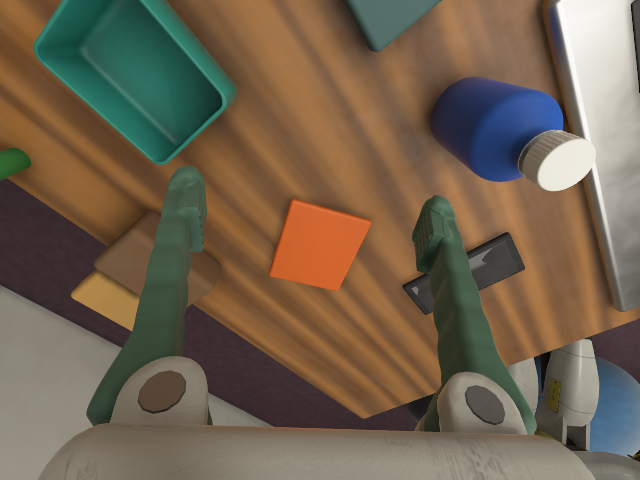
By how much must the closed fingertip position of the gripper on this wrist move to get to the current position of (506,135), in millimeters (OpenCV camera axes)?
(128, -49, 21)

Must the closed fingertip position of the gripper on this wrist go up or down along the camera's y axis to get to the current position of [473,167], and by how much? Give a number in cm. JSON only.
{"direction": "up", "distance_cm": 3.4}

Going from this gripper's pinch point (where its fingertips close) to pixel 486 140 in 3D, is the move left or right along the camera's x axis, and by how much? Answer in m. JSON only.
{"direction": "right", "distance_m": 0.119}

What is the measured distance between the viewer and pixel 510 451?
55 millimetres

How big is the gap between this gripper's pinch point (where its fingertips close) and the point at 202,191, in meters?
0.06

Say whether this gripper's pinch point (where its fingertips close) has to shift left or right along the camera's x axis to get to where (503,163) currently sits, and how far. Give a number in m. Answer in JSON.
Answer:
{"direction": "right", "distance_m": 0.132}

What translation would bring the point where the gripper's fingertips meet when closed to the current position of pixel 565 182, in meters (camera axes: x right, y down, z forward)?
(0.150, -0.014, 0.001)

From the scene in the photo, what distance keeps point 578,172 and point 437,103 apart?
5.44 inches

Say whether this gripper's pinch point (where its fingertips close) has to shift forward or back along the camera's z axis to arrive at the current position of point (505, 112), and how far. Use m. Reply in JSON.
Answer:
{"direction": "forward", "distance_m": 0.020}

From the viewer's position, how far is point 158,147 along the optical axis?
0.880ft

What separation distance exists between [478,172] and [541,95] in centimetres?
5.9

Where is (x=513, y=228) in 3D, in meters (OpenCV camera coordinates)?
(0.241, -0.014, 0.365)

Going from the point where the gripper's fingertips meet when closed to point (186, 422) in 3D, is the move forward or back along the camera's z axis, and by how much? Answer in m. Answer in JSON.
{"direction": "back", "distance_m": 0.115}

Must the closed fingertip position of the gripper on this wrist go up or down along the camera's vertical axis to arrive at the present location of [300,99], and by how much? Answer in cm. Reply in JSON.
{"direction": "up", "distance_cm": 11.1}

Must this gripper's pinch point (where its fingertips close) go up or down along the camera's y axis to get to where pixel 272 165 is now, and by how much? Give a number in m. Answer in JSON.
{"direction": "up", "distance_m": 0.058}

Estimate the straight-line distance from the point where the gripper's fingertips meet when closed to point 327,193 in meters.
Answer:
0.16

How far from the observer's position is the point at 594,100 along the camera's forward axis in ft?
0.87

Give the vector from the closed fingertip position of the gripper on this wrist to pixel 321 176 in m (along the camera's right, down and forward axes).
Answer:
(0.004, -0.048, 0.144)

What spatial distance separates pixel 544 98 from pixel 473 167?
0.189 feet

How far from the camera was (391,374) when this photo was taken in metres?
0.55
